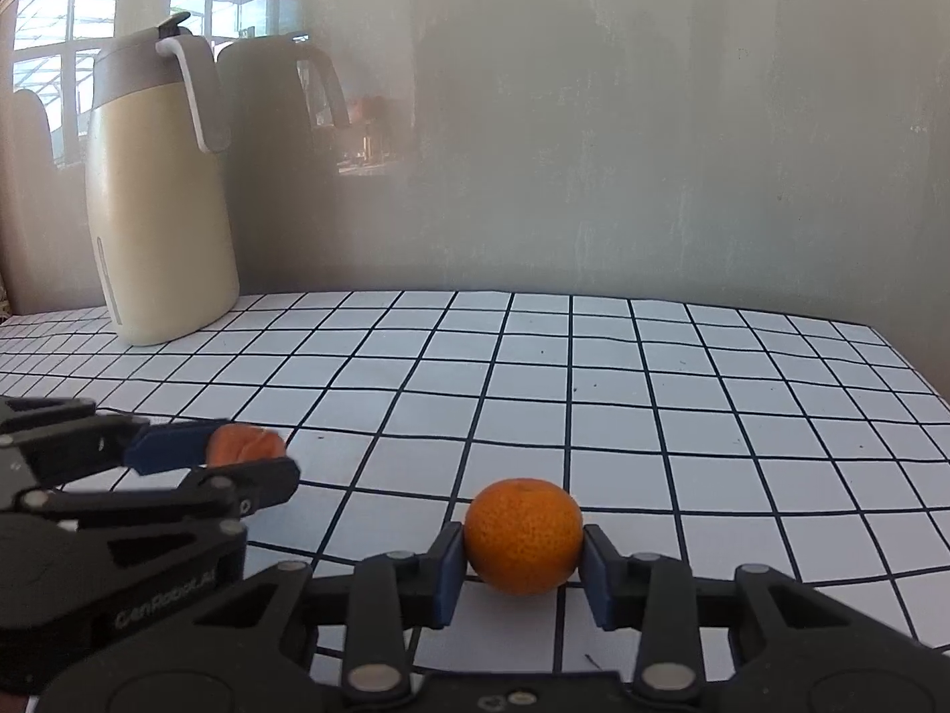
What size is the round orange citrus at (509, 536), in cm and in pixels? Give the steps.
Actual span ≈ 3.0 cm
Opposite edges: (464, 536), (581, 536)
Span in pixels = 581 - 464 = 117 px
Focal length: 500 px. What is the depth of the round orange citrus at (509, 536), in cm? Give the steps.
Depth = focal length * actual span / span in pixels = 500 * 3.0 / 117 = 12.8 cm
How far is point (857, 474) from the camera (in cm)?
21.5
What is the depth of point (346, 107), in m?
0.364
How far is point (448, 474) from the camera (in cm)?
22.3
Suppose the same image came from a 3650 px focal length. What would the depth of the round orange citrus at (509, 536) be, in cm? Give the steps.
Depth = focal length * actual span / span in pixels = 3650 * 3.0 / 117 = 93.6 cm
